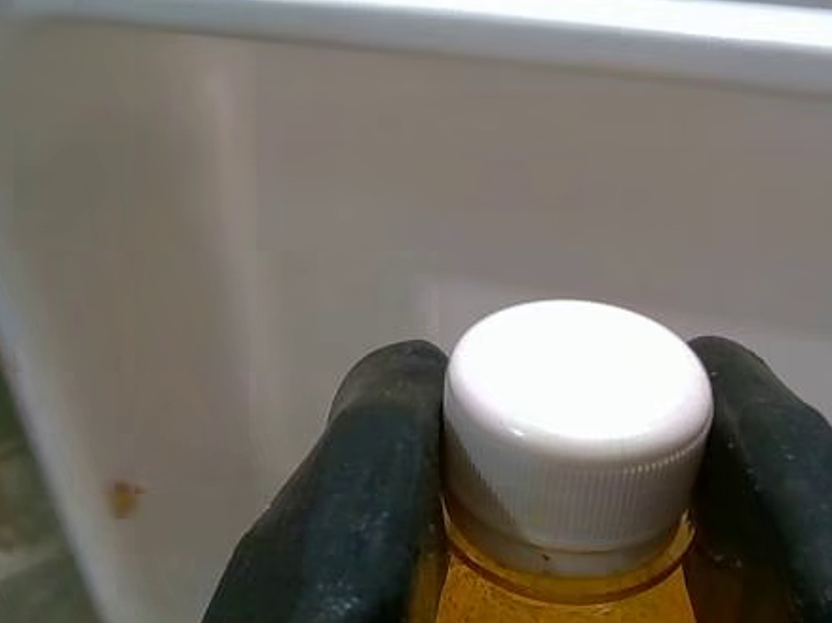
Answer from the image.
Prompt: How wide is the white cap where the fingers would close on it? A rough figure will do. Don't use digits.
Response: one inch

